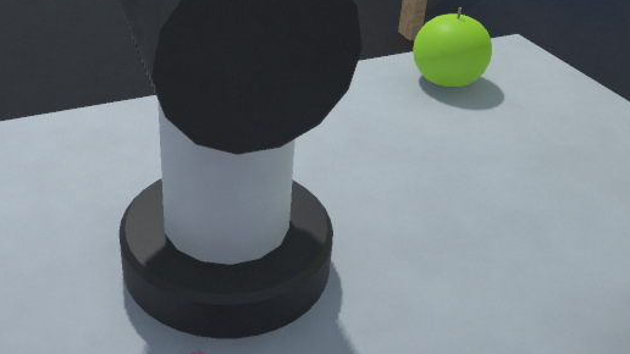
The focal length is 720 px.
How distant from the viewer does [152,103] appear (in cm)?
62.5

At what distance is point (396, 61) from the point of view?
72.1 centimetres

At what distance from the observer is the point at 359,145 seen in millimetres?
594

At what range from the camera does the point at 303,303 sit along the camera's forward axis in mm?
428

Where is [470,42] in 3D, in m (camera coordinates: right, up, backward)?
(0.134, 0.118, -0.643)

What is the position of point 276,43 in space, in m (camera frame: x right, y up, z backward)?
(-0.017, 0.061, -0.326)

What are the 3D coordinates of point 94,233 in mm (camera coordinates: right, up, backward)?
(-149, -39, -482)

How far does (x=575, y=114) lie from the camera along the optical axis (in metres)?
0.66

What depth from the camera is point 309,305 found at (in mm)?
436

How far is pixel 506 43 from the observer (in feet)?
2.53

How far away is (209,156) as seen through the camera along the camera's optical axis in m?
0.38

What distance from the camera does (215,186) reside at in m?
0.39
